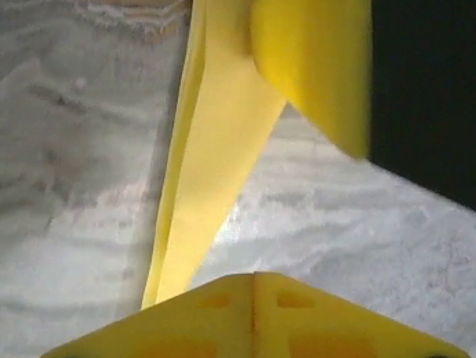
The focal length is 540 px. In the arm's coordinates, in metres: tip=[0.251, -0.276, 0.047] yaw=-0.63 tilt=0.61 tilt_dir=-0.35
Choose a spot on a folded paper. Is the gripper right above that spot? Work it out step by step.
Folded paper: at (222, 115)
Going straight down, the gripper lands at: (170, 228)
Offset right in the image ≈ 0.014 m
Offset up in the image ≈ 0.024 m
Image right, in the arm's axes = (cos(yaw), sin(yaw)) = (cos(-0.63), sin(-0.63)) = (0.808, -0.589)
Image up, in the arm's axes = (-sin(yaw), cos(yaw)) = (0.589, 0.808)
Move = offset right * image right + offset up * image up = 0.014 * (0.808, -0.589) + 0.024 * (0.589, 0.808) = (0.025, 0.011) m
Goal = tip + move = (0.251, -0.276) + (0.025, 0.011) = (0.276, -0.265) m
Length of the move = sqrt(0.025^2 + 0.011^2) = 0.027 m
Lined up (within 0.02 m)? 0.027 >= 0.02, so no
